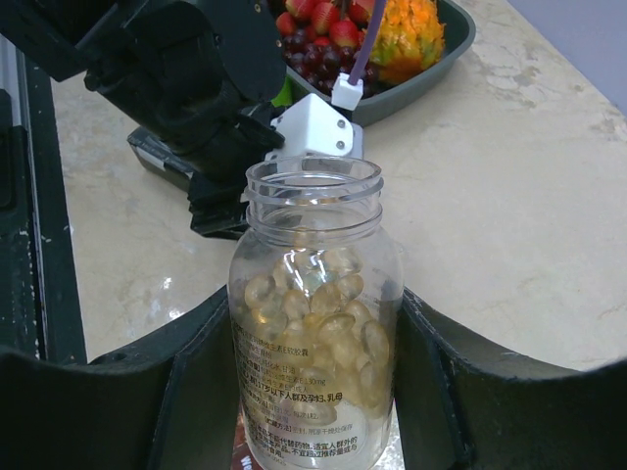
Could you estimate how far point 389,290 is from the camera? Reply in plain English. 10.4 cm or so.
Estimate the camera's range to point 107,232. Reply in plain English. Looks like 42.9 cm.
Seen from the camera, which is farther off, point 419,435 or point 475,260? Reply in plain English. Point 475,260 is deeper.
